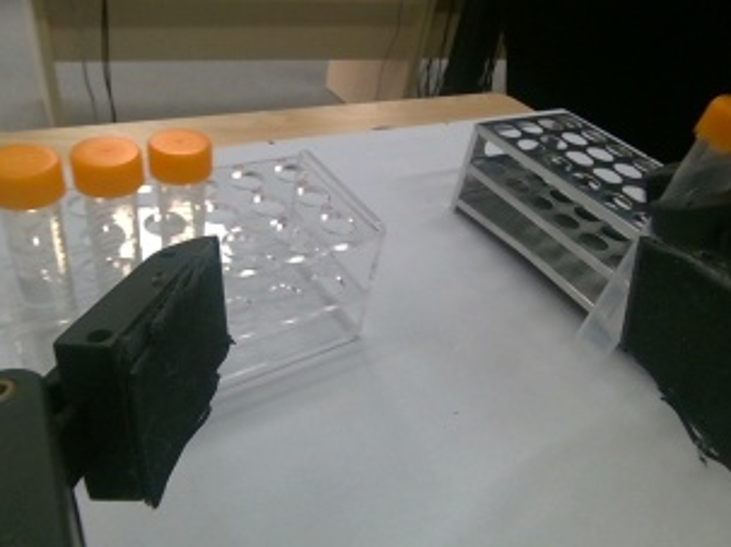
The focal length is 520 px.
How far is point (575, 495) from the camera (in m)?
0.233
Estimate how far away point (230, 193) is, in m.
0.246
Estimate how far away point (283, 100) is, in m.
2.203
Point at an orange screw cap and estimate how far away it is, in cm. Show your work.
Pixel: (177, 145)
Endpoints: (150, 156), (211, 156)
Span in pixels = 211 - 150 = 61 px
Physical span ~ 1.9 cm
Distance = focal length * physical span / span in pixels = 520 * 1.9 / 61 = 16.2 cm
